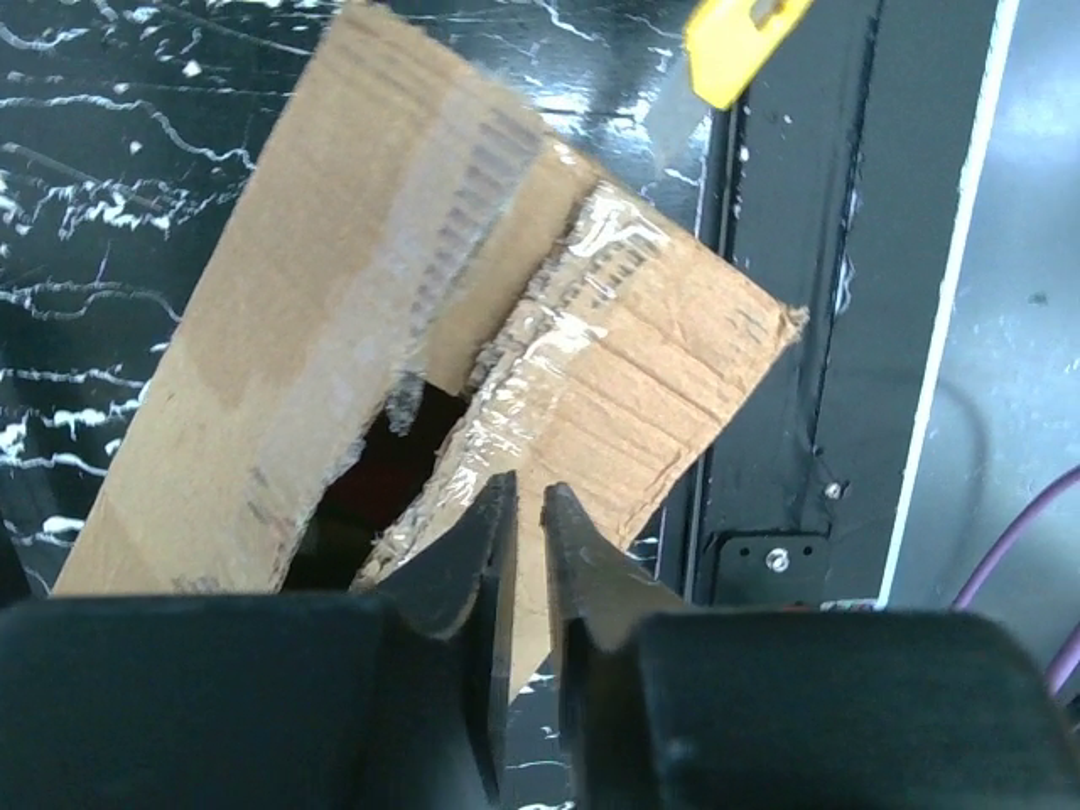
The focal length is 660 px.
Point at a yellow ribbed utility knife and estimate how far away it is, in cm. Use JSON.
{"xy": [733, 34], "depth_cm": 15.1}
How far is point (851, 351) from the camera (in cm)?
37.1
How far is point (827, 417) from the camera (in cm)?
38.4
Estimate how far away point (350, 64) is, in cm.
15.2
